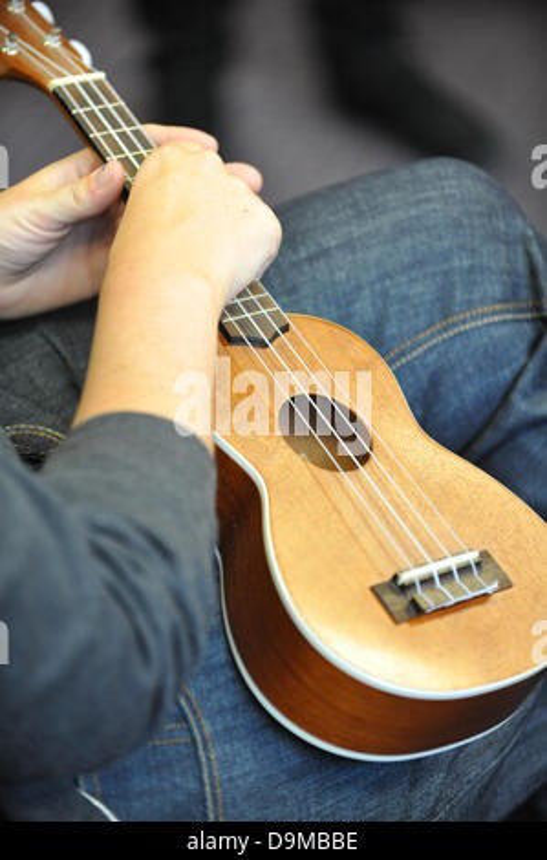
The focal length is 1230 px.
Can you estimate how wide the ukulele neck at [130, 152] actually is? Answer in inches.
The ukulele neck at [130, 152]: about 1.2 in.
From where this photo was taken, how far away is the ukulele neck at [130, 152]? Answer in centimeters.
Estimated at 73.6 cm.
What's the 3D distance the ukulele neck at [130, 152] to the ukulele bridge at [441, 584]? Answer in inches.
Estimated: 12.6 in.
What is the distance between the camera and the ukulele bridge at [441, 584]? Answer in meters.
Roughly 0.617 m.
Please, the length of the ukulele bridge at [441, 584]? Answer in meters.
0.061 m, roughly.
